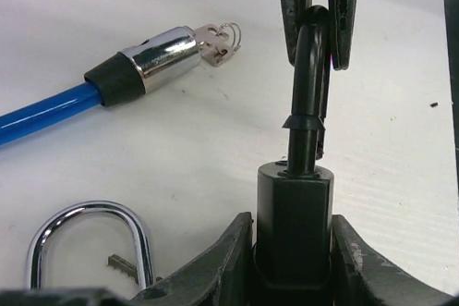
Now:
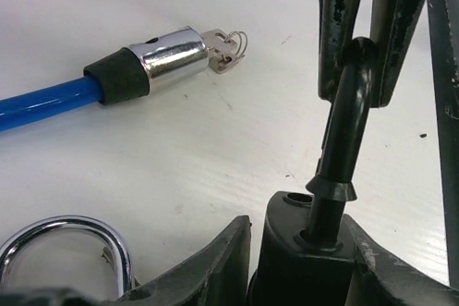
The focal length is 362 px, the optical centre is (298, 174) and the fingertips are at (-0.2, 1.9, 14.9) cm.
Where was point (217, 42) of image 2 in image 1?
[209, 37]
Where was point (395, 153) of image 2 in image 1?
[402, 125]
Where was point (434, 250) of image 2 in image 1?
[445, 222]
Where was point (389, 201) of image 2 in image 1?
[393, 175]
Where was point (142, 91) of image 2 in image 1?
[139, 91]
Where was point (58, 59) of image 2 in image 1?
[59, 69]
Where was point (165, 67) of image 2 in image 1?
[157, 65]
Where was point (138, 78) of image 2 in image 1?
[132, 78]
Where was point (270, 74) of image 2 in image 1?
[266, 61]
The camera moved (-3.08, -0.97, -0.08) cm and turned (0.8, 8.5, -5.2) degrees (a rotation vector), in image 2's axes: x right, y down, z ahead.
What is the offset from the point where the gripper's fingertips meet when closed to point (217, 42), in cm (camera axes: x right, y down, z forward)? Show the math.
Same point in image 1: (209, 37)
Lens distortion: small
With the camera's turn undone = (209, 37) rotated by (-0.8, -8.5, 5.2) degrees = (164, 26)
Disparity in x = 164 - 217 = -53 px
Pixels from centre = 164 - 298 = -134 px
Depth = (focal length * move right - pixels from centre * move ahead) / disparity = (362 * (-3.08) - (-134) * (-0.08)) / (-53) = (-1114.96 - 10.72) / (-53) = -1125.68 / (-53) = 21.2 cm
Right of the camera = (x - centre x) * depth / focal length = (217 - 298) * 21.2 / 362 = -4.7 cm
Down from the camera = (y - centre y) * depth / focal length = (42 - 174) * 21.2 / 362 = -7.7 cm
From the fingertips = (right, down, depth) - fingertips = (-4.7, -7.7, 21.2) - (-0.2, 1.9, 14.9) = (-4.5, -9.6, 6.3) cm
Between the fingers? no
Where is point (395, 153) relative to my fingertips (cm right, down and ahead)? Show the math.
Same point in image 1: (402, 125)
Lens distortion: small
With the camera's turn undone = (402, 125) rotated by (-0.8, -8.5, 5.2) degrees = (349, 139)
Disparity in x = 349 - 395 = -46 px
Pixels from centre = 349 - 298 = 51 px
Depth = (focal length * move right - pixels from centre * move ahead) / disparity = (362 * (-3.08) - 51 * (-0.08)) / (-46) = (-1114.96 - (-4.08)) / (-46) = -1110.88 / (-46) = 24.1 cm
Right of the camera = (x - centre x) * depth / focal length = (395 - 298) * 24.1 / 362 = 6.5 cm
Down from the camera = (y - centre y) * depth / focal length = (153 - 174) * 24.1 / 362 = -1.4 cm
From the fingertips = (right, down, depth) - fingertips = (6.5, -1.4, 24.1) - (-0.2, 1.9, 14.9) = (6.7, -3.3, 9.2) cm
Between the fingers? no
